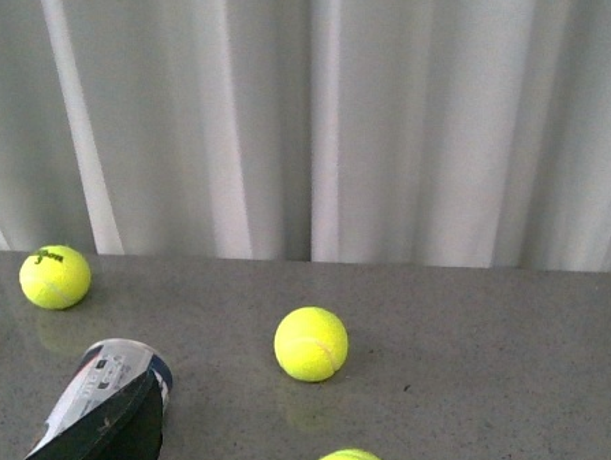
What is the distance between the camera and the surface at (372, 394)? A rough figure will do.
Approximately 0.48 metres.
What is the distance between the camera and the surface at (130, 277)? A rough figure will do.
Approximately 0.67 metres.
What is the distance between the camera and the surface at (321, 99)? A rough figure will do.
Approximately 0.61 metres.
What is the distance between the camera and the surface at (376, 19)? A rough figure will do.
Approximately 0.57 metres.
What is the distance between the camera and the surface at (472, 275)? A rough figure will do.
Approximately 0.67 metres.
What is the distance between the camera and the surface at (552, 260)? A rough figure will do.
Approximately 0.71 metres.
